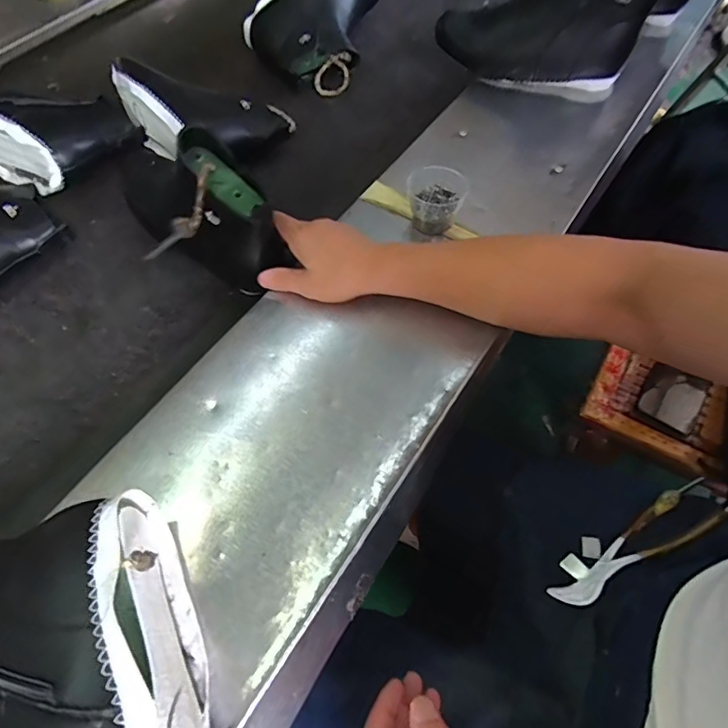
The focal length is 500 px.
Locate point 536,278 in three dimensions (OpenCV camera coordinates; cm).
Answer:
(14.0, -7.0, 41.4)

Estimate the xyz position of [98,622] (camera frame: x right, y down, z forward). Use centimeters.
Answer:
(-15.6, 15.1, 28.4)

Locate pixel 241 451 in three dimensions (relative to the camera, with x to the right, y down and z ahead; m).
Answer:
(-0.108, 0.076, 0.429)

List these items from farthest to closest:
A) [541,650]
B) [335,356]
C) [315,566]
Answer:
1. [541,650]
2. [335,356]
3. [315,566]

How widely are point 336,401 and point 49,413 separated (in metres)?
0.296

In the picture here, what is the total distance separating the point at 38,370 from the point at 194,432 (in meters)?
0.217

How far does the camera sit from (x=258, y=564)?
385mm

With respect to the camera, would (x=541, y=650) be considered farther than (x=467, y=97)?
No

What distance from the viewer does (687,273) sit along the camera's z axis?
374 millimetres

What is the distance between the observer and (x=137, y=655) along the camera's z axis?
281mm

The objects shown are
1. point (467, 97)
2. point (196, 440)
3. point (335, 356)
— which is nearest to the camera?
point (196, 440)

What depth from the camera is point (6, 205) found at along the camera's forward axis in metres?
0.552

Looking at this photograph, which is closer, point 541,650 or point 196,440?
point 196,440

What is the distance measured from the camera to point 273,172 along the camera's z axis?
0.656 m

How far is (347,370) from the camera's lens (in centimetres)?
47.3

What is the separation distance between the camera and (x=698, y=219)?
93.7 centimetres

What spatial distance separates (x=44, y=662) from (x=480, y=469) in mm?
454

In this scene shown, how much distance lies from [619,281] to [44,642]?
461 mm

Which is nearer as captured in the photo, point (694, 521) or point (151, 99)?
point (694, 521)

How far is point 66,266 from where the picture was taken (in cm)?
59.1

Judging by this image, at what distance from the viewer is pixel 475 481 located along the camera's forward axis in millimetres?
595

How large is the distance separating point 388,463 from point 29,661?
0.275m

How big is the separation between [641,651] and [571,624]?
4.91 inches
